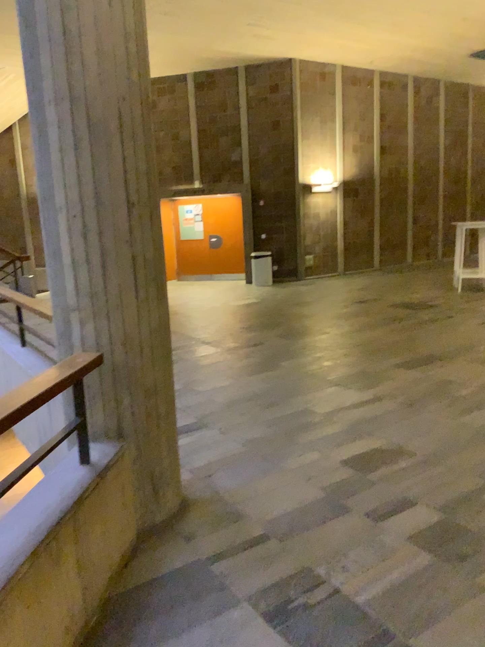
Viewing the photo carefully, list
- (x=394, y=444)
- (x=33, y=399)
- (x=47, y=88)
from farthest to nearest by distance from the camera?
(x=394, y=444) > (x=47, y=88) > (x=33, y=399)

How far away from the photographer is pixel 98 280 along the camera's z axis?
231cm

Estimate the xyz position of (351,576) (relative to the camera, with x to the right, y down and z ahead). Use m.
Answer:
(0.44, 1.05, 2.17)

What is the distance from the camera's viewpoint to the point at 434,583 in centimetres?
209

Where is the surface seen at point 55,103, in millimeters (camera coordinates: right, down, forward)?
(-762, -872, 2201)

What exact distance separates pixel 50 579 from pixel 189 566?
717mm

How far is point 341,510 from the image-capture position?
2.66 metres

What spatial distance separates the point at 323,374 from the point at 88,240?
3.11 meters

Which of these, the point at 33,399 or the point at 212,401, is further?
the point at 212,401

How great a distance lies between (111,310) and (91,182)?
1.81ft

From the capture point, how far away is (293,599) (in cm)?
206

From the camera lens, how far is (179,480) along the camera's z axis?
300 cm

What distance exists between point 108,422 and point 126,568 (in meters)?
0.62

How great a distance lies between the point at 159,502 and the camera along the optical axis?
2.60 meters

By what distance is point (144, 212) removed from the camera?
2.35m

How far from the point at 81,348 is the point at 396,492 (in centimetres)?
176

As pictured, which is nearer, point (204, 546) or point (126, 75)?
point (126, 75)

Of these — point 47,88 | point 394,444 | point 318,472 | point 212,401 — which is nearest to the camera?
point 47,88

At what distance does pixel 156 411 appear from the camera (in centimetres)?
255

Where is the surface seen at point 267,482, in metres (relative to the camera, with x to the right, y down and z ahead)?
(0.15, 0.92, 2.98)

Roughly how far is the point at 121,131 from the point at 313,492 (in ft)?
6.62

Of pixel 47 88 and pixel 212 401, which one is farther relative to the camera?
pixel 212 401

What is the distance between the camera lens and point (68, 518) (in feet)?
6.11
